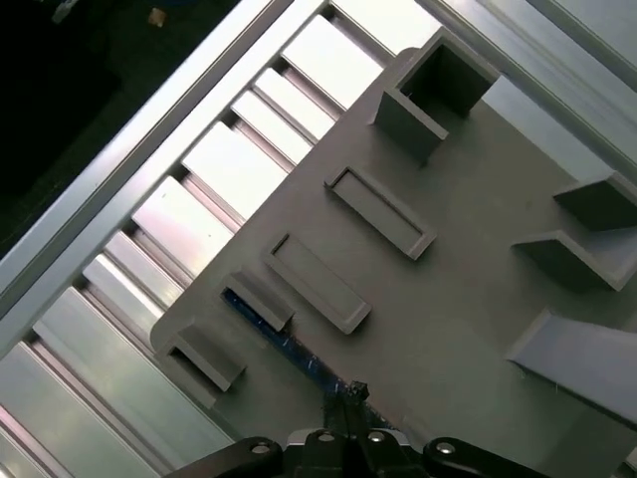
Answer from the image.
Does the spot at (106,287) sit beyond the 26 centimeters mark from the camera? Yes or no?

No

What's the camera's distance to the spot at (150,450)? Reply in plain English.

Maybe 20 centimeters.

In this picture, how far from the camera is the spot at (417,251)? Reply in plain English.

19 centimeters.

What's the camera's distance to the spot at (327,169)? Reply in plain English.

Estimated at 20 centimeters.

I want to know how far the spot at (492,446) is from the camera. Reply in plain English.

It's about 19 centimeters away.

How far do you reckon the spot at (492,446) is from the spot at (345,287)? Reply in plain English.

The distance is about 11 centimeters.

